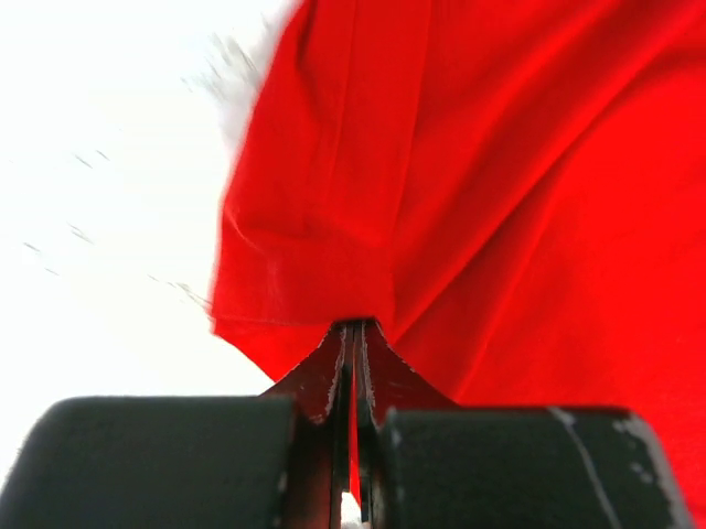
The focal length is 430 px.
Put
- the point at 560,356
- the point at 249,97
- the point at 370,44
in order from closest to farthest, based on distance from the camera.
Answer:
the point at 370,44 < the point at 249,97 < the point at 560,356

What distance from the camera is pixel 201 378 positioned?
21.3 centimetres

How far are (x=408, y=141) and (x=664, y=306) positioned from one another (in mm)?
122

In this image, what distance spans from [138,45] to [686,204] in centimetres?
20.9

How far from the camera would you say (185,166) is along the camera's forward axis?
17.1 centimetres

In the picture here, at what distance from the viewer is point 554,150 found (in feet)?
0.468

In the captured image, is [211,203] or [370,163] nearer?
[370,163]

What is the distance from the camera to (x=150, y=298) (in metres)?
0.196

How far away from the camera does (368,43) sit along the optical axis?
0.137m

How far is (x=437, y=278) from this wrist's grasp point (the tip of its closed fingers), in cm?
3.4

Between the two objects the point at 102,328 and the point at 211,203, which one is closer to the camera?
the point at 211,203

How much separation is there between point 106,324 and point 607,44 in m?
0.233

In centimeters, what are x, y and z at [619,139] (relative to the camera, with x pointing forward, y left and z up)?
(15.0, -9.1, 4.4)

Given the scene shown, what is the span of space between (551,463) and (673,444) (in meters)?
0.218

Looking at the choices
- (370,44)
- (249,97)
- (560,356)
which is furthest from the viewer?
(560,356)

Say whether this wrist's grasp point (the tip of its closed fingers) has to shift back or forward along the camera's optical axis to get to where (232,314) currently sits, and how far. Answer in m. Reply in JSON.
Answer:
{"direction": "forward", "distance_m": 0.029}

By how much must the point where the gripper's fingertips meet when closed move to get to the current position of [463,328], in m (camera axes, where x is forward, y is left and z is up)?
(0.019, -0.042, -0.006)

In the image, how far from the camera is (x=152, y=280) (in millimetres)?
192

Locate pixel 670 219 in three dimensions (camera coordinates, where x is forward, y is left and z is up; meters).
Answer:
(0.161, -0.117, 0.018)

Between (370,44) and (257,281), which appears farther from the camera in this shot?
(257,281)

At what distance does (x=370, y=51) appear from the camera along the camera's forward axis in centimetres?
13.7

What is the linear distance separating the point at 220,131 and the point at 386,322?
3.77 inches

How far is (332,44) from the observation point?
14.1cm

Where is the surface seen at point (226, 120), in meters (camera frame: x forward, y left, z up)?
(0.163, 0.050, 0.055)

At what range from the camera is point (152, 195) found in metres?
0.176

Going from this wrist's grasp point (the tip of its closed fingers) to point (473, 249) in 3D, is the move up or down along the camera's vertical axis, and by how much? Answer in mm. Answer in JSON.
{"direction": "up", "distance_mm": 25}

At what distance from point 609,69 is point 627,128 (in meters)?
0.023
